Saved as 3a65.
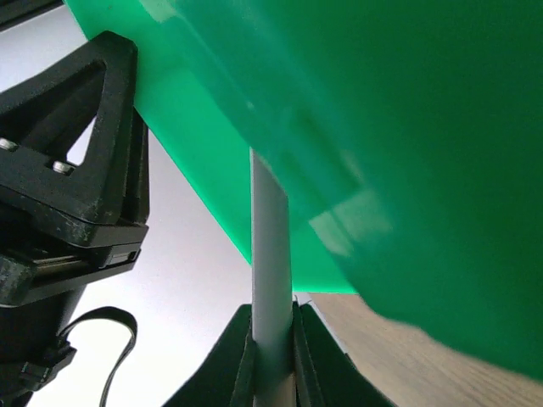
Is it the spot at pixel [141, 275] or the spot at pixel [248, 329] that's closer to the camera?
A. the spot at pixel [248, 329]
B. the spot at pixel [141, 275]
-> A. the spot at pixel [248, 329]
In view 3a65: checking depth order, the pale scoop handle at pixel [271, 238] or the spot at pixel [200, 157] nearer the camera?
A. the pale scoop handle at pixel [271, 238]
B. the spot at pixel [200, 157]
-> A. the pale scoop handle at pixel [271, 238]
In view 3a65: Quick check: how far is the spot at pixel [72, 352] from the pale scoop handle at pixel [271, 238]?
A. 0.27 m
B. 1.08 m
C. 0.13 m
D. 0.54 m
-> C. 0.13 m
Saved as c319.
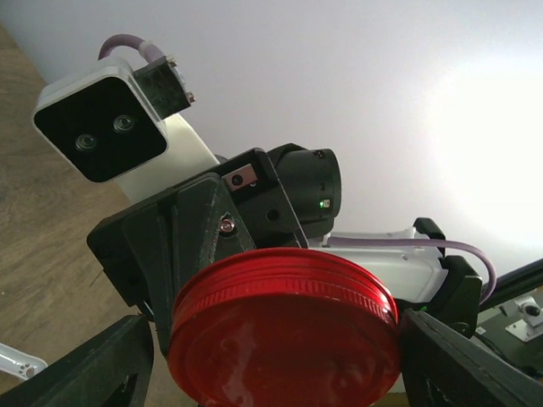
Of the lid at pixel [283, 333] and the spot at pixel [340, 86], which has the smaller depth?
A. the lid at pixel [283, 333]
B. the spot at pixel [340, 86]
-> A. the lid at pixel [283, 333]
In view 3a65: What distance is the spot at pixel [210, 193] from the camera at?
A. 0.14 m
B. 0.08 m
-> A. 0.14 m
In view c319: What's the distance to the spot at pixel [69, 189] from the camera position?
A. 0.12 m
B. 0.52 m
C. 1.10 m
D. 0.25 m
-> B. 0.52 m
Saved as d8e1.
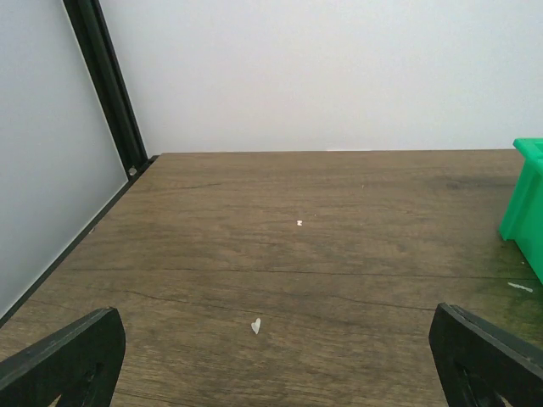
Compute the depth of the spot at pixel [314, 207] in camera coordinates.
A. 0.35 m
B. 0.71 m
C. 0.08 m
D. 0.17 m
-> A. 0.35 m
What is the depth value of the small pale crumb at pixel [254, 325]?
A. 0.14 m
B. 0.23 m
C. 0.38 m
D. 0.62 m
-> B. 0.23 m
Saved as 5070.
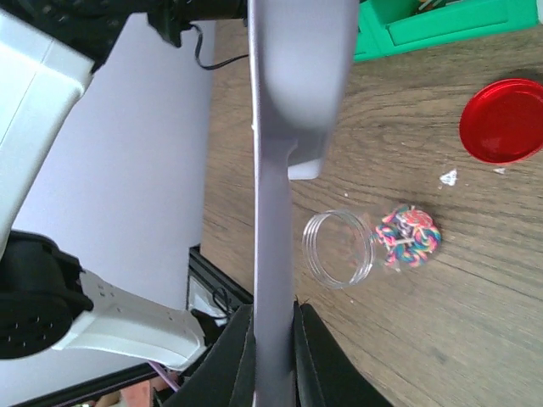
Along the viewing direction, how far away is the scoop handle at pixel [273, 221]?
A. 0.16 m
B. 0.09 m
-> B. 0.09 m
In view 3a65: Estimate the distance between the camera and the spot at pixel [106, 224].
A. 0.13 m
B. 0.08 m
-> A. 0.13 m
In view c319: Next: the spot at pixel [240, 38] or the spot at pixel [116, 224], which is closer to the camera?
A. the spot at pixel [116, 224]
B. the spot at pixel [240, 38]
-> A. the spot at pixel [116, 224]
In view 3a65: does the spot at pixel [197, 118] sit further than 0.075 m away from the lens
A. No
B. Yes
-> B. Yes
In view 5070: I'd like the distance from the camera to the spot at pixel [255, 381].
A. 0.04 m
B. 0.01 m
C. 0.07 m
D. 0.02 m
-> C. 0.07 m
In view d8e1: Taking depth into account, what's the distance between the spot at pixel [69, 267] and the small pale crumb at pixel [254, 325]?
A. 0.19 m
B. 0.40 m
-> A. 0.19 m
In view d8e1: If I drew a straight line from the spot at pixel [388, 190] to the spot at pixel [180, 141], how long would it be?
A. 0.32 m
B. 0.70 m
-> A. 0.32 m
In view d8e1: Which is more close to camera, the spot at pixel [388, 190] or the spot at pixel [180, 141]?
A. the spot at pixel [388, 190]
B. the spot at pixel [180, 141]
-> A. the spot at pixel [388, 190]
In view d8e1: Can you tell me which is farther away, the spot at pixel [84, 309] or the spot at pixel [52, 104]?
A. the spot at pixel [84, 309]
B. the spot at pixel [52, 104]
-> B. the spot at pixel [52, 104]
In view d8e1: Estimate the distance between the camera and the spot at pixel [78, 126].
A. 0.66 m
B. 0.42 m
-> B. 0.42 m
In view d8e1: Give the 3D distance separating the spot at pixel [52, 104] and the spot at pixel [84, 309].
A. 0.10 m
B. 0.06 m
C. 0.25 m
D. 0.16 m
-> C. 0.25 m
